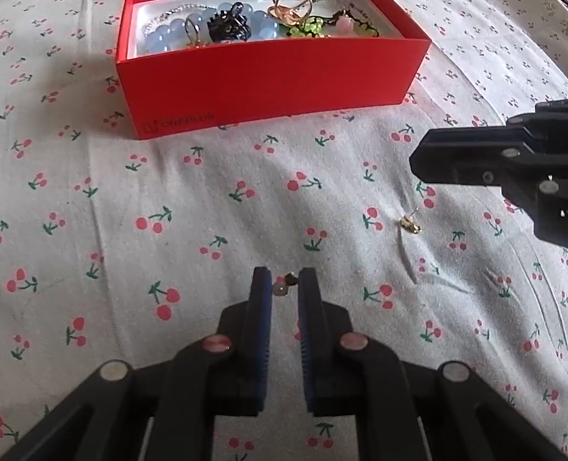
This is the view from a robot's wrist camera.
[request] I'd like the distance from the camera to the small gold earring @ x=410, y=224.
a. 11.0 cm b. 17.4 cm
[reply] b. 17.4 cm
[request] Compute the norm of the vector from the small gold earring @ x=410, y=224 to the small stud earring @ x=285, y=283.
a. 4.4 cm b. 7.7 cm
[reply] b. 7.7 cm
[request] Give me the depth of the small stud earring @ x=285, y=283.
a. 21.9 cm b. 15.1 cm
[reply] b. 15.1 cm
[request] How far is the spot at x=19, y=300 beyond the spot at x=223, y=394 as seen from the camera?
a. 5.0 cm b. 2.5 cm
[reply] a. 5.0 cm
[request] How far is the spot at x=239, y=272 from where the picture was taken?
a. 15.1 cm b. 21.3 cm
[reply] a. 15.1 cm
[request] Tell me the distance from the viewpoint to the red box @ x=275, y=86.
a. 16.9 cm b. 36.7 cm c. 79.8 cm
[reply] a. 16.9 cm
